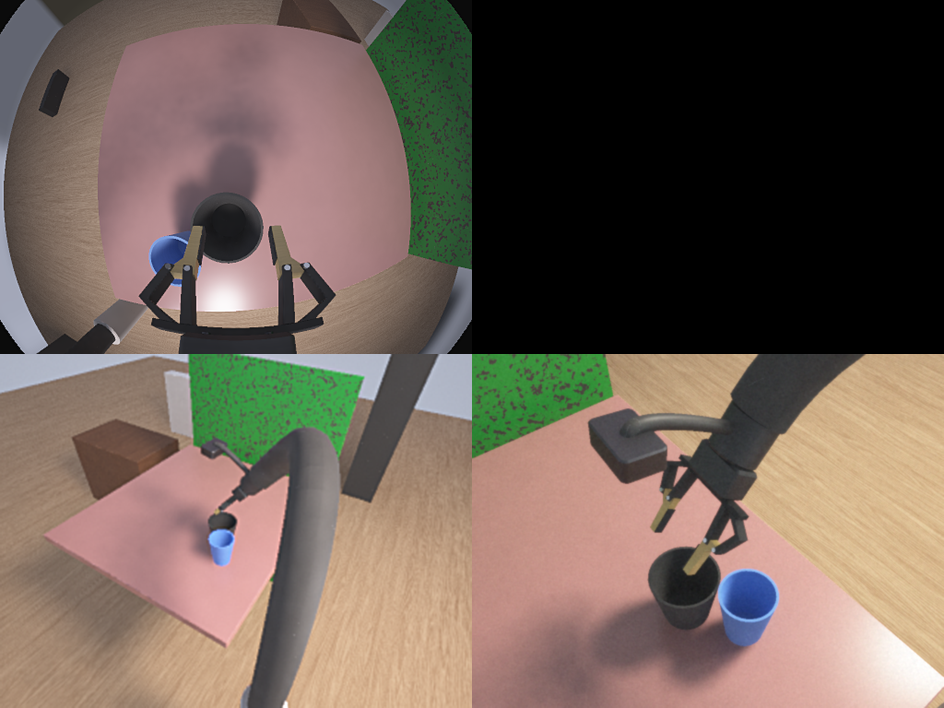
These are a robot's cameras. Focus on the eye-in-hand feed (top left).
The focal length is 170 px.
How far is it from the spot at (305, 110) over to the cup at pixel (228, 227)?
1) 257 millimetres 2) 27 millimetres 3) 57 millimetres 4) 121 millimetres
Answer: 1
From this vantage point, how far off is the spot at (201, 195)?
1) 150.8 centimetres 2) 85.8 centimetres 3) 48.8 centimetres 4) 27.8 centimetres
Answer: 4
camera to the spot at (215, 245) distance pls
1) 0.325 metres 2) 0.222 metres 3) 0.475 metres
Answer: 2
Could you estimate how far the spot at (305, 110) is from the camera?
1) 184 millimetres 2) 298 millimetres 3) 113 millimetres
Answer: 2
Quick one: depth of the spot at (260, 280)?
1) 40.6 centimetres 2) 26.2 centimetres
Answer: 2
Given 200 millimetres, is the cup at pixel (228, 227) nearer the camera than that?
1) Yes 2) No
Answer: 2
